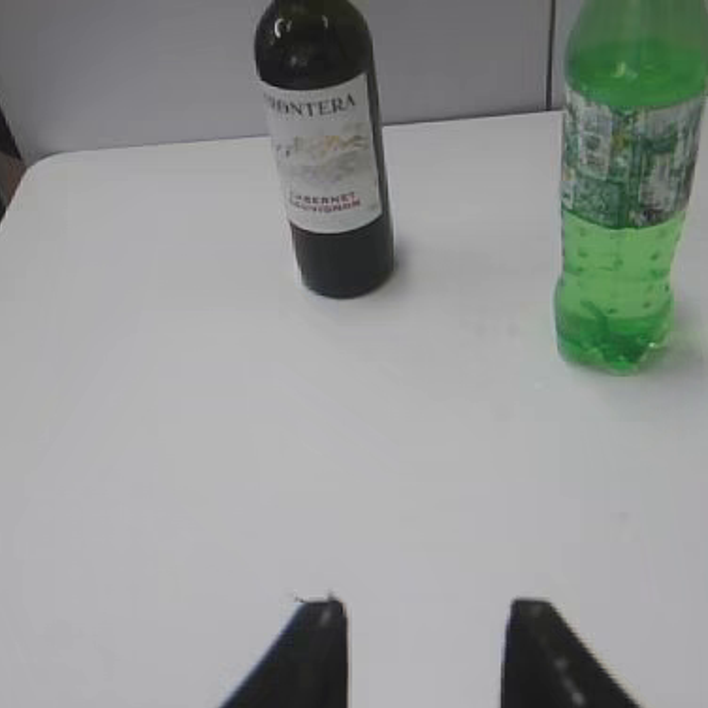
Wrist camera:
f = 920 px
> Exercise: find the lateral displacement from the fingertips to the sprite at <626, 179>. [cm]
right 9.1 cm
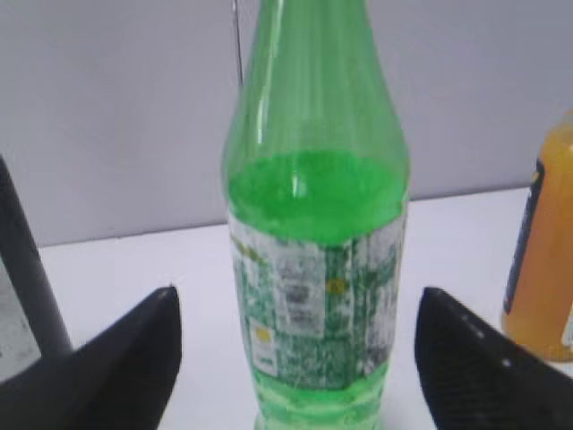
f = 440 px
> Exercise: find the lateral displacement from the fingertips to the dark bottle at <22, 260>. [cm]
left 13.2 cm
